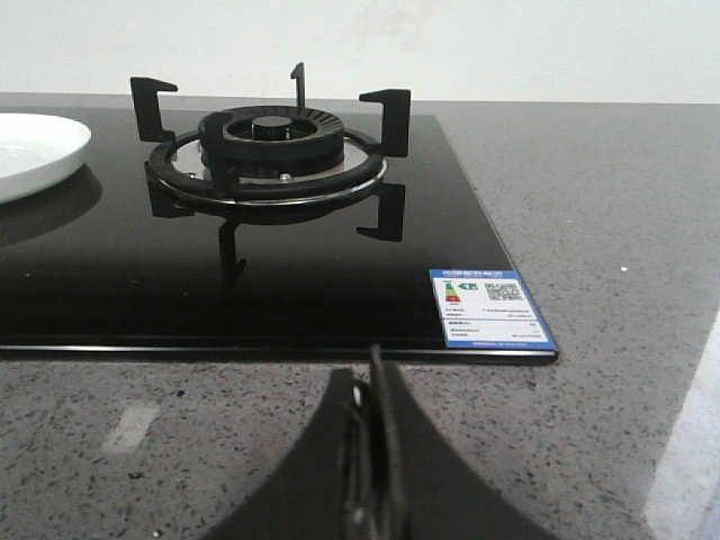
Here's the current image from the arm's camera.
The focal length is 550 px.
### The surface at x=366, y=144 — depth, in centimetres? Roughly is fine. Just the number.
45

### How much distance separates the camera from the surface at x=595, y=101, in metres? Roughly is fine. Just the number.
0.70

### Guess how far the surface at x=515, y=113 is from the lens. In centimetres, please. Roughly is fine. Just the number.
64

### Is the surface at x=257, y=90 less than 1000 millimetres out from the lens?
Yep.

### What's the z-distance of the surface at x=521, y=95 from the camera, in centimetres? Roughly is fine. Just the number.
69

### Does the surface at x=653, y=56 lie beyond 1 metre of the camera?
Nope.

